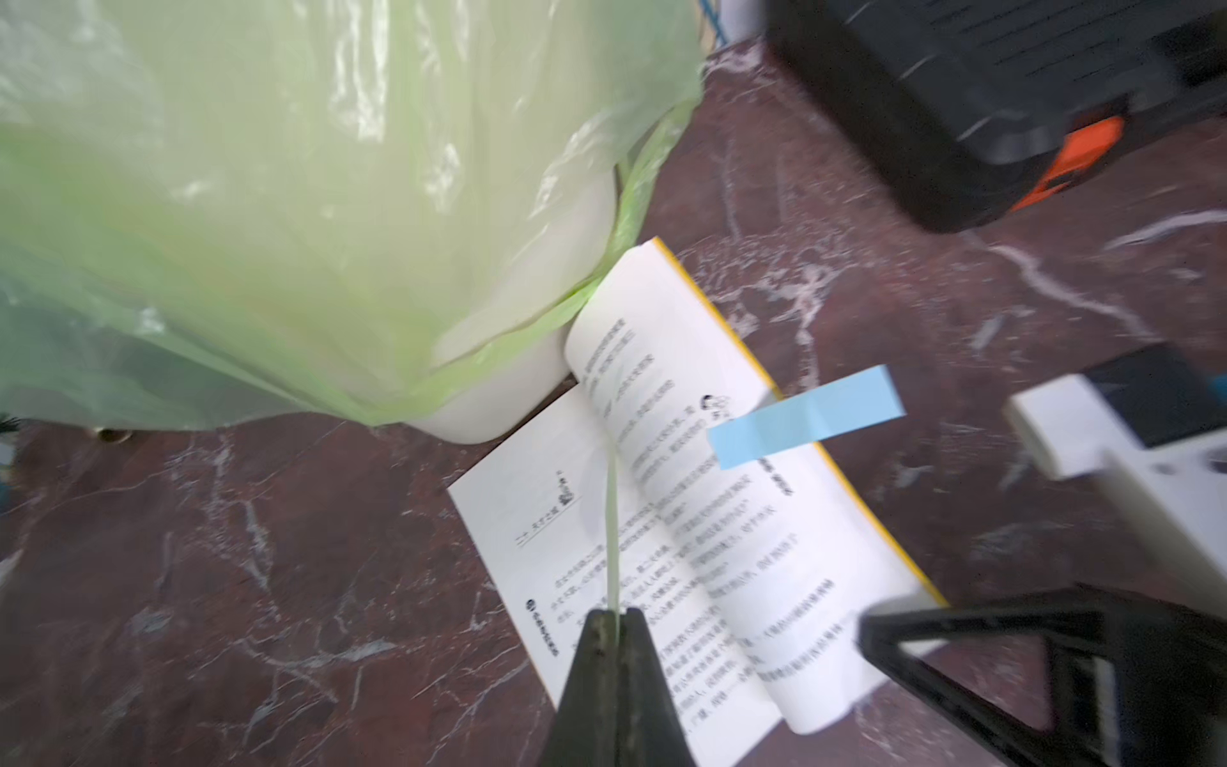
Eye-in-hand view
Lengthwise, the blue sticky note comes in at around 7.5 cm.
The real-world distance between the green liner at pixel (x=266, y=199) and the blue sticky note at pixel (x=807, y=414) is approximately 18.5 cm.
The width across the blue sticky note works out to 1.9 cm.
Of the open book and the green liner, the one with the larger depth is the open book.
